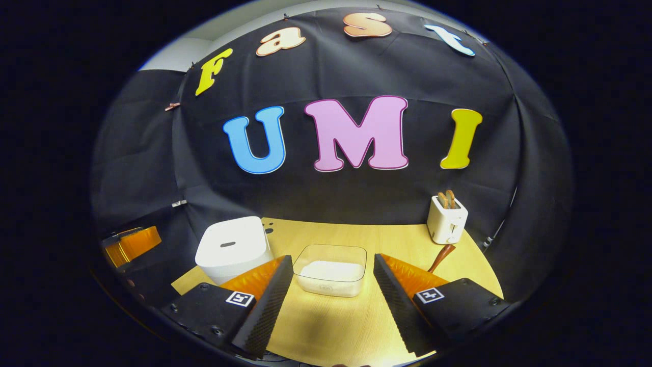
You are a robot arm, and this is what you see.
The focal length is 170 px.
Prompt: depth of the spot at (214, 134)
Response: 59.4 cm

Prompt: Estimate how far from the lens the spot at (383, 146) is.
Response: 54.5 cm

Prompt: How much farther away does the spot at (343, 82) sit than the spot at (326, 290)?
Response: 9.0 cm

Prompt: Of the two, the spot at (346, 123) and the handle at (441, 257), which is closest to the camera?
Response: the handle at (441, 257)

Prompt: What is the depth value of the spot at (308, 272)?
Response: 47.1 cm

